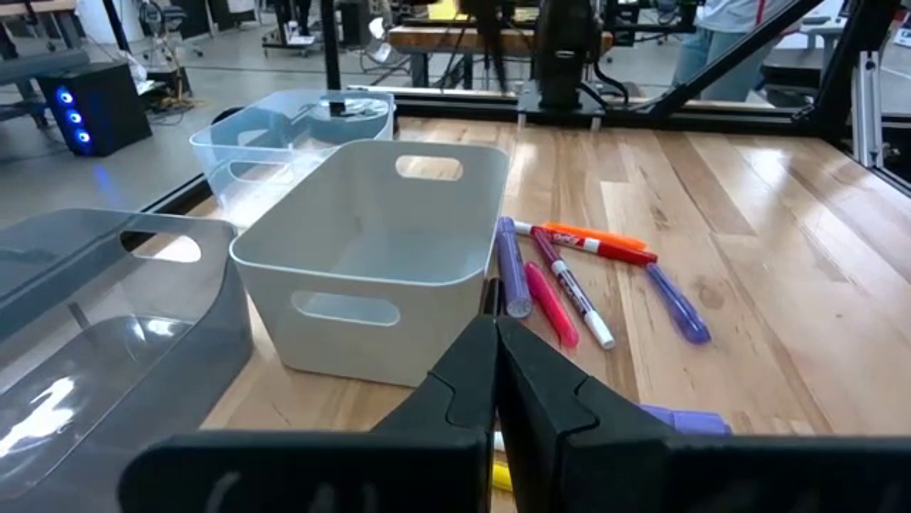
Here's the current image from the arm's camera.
With respect to the fingers, the bins near (413, 335) is located on the left.
Measured sideways from the fingers, the position of the white bin near (370, 257) is 9.0 cm left.
In the gripper's forward direction, the gap from the tips to the white bin near (370, 257) measures 29.1 cm.
The z-distance from the camera to the bins near (413, 335) is 25.2 cm.
